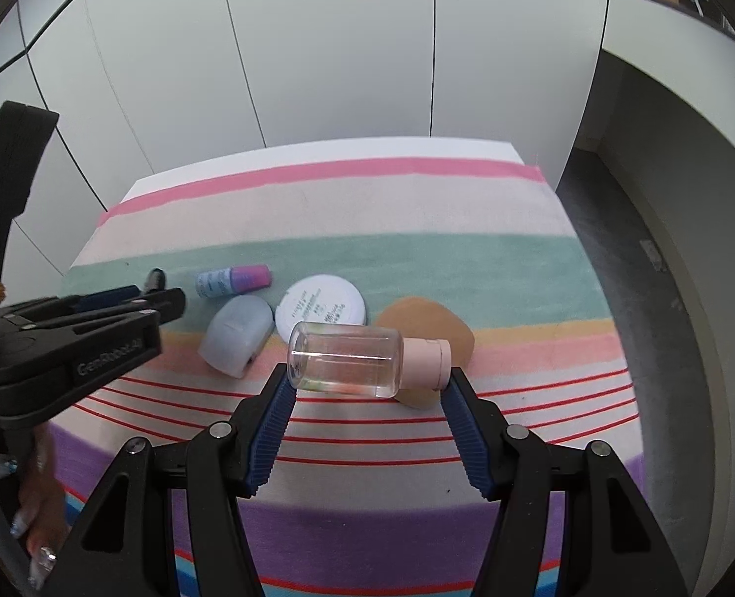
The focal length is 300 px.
Estimate the distance from the camera to the spot at pixel 385,241. I need it in mm. Roughly is fine.
229 millimeters.
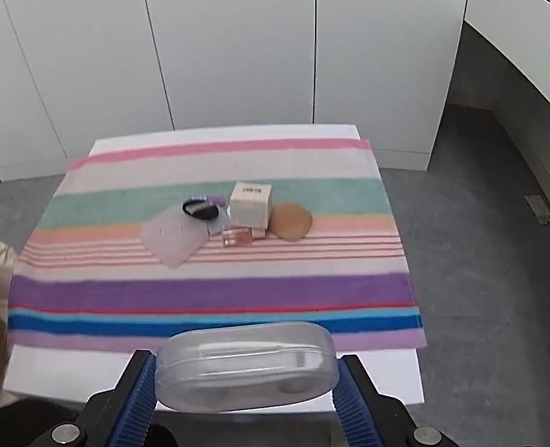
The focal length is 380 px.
Estimate the distance from the camera to the spot at pixel 447,418. I need it in mm. Roughly is fine.
751 millimeters.
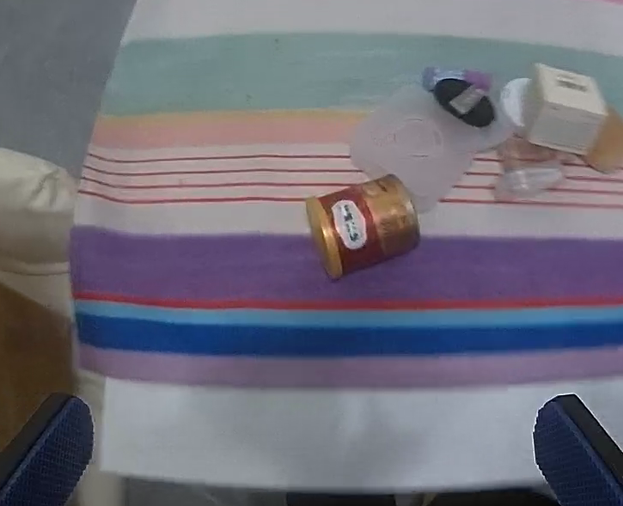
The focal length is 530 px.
Estimate the distance from the camera to the spot at pixel 53,489. I need it in mm. Roughly is fine.
89 millimeters.
